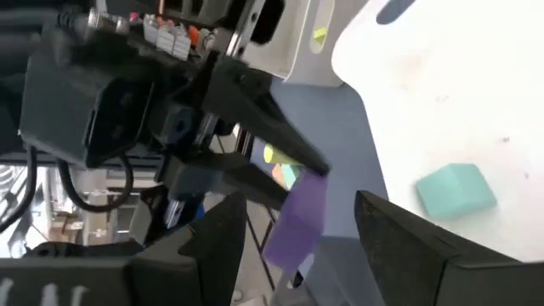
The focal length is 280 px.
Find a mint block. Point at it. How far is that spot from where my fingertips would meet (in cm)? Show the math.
Where the fingertips would meet: at (299, 200), depth ≈ 10.9 cm
Mint block: at (456, 189), depth ≈ 17.6 cm
Ahead = object depth - fingertip depth = 17.6 - 10.9 = 6.7 cm
Right of the fingertips ≈ 10.8 cm
Down from the fingertips ≈ 0.4 cm
Distance = √(ahead² + right² + down²) = √(6.7² + 10.8² + 0.4²) = 12.7 cm
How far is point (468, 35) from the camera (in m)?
0.203
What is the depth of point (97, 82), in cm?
11.3
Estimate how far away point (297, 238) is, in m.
0.138
